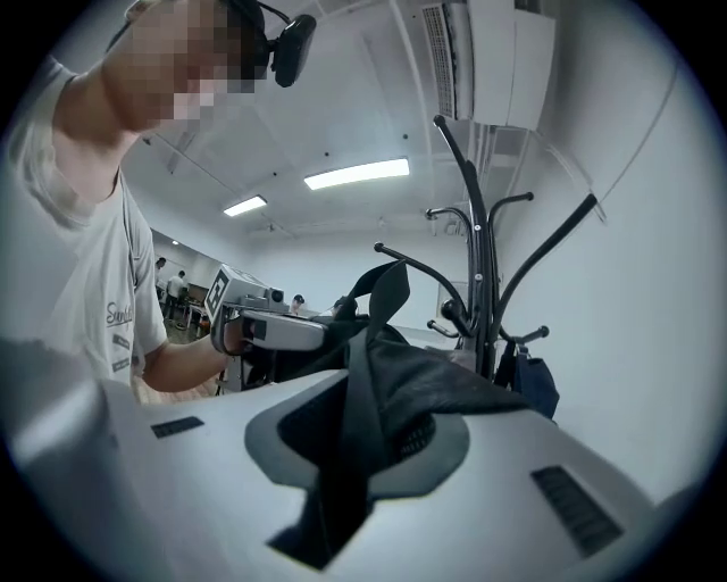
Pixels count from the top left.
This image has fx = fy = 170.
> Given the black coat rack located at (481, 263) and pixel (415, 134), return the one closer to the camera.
The black coat rack located at (481, 263).
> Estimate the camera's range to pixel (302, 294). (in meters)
3.147 meters.
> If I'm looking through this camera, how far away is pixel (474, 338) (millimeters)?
222 millimeters.
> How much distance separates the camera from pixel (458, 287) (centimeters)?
235.3 centimeters.
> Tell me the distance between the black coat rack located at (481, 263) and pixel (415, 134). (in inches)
82.2 inches.
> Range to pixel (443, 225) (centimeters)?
247.5 centimeters.
